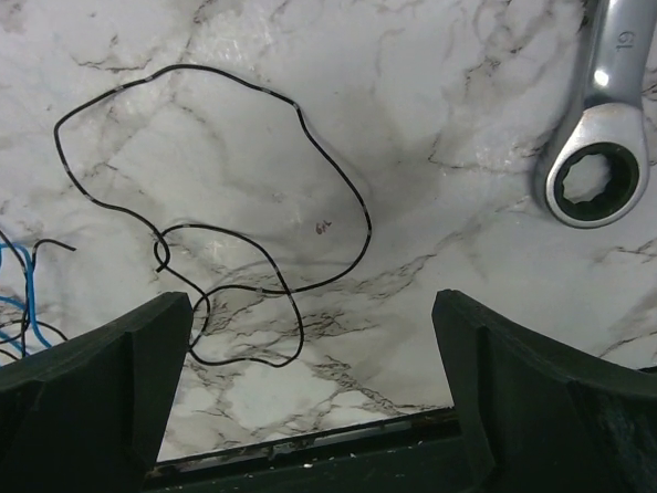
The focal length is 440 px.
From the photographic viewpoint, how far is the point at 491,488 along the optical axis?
102 mm

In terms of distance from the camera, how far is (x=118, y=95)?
16.6 centimetres

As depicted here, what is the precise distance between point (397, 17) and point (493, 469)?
0.139 m

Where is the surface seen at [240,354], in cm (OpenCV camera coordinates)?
(-4.2, 5.2, 20.9)

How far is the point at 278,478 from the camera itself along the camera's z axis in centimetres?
23.8

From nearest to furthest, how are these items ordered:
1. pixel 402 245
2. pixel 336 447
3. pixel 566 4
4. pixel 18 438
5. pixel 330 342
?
pixel 18 438 → pixel 566 4 → pixel 402 245 → pixel 330 342 → pixel 336 447

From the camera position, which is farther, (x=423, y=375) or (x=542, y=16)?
(x=423, y=375)

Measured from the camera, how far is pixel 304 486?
0.239 meters

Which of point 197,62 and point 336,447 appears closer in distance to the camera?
point 197,62

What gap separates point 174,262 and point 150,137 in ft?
0.179

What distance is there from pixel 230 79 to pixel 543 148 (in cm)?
11.9

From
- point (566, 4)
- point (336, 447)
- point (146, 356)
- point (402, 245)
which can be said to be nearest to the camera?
point (146, 356)

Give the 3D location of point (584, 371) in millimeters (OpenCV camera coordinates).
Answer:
(46, 22, 77)

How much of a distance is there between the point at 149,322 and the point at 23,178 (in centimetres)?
11.7

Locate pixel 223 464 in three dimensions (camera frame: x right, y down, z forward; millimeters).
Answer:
(-58, 122, 241)

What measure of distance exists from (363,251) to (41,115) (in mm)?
140

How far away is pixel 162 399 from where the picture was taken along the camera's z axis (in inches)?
4.84

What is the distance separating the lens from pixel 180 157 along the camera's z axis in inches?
6.82

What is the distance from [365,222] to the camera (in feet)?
0.582

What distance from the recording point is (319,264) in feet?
0.612

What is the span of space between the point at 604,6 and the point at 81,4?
0.178m

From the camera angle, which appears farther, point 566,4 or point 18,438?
point 566,4

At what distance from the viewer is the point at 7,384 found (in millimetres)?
73
